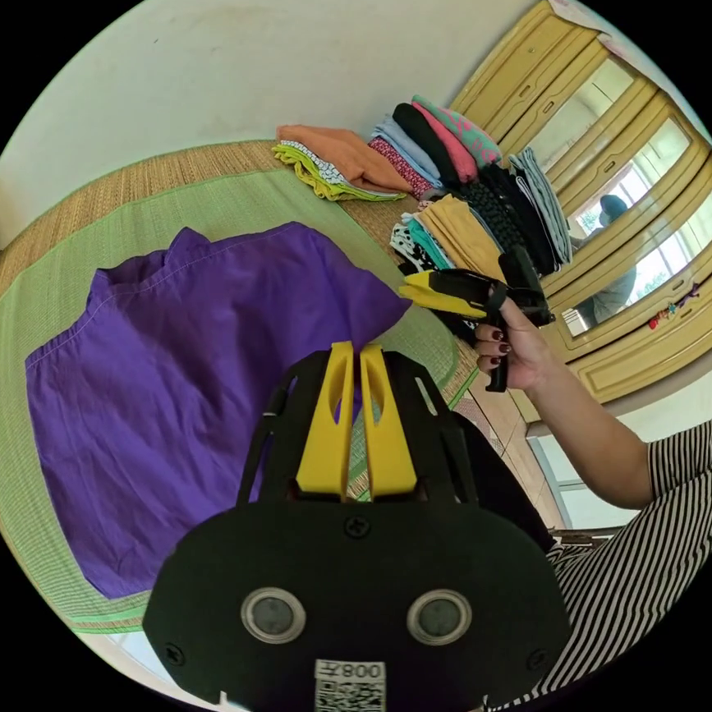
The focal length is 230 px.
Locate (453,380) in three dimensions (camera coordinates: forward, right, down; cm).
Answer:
(47.4, 21.1, 5.3)

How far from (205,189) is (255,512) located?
2.342 feet

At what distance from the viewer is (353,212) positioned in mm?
607

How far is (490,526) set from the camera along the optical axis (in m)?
0.044

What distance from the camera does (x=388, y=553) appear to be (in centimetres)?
4.2

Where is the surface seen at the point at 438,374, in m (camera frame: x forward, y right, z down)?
(0.467, 0.172, 0.038)

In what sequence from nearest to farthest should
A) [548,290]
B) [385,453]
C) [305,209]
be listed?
[385,453] < [305,209] < [548,290]

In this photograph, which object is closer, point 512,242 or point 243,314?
point 243,314

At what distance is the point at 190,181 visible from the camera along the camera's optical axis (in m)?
0.423

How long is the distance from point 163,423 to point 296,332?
237 millimetres

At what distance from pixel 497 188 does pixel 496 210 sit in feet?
0.323

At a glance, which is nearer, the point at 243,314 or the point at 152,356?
the point at 152,356

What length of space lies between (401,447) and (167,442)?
1.036 feet

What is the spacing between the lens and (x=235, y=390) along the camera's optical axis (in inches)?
11.40

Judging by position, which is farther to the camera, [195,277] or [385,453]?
[195,277]

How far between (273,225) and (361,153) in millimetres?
428

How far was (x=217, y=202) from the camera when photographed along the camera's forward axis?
0.433 m

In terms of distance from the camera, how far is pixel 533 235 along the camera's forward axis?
608 millimetres

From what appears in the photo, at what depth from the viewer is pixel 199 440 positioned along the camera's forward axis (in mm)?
246

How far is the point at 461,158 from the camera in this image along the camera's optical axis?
66.5 centimetres

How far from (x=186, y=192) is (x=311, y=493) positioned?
2.346 ft

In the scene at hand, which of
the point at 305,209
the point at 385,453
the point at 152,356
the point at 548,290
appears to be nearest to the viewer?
the point at 385,453

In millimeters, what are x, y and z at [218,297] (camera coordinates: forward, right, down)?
(326, -219, -93)
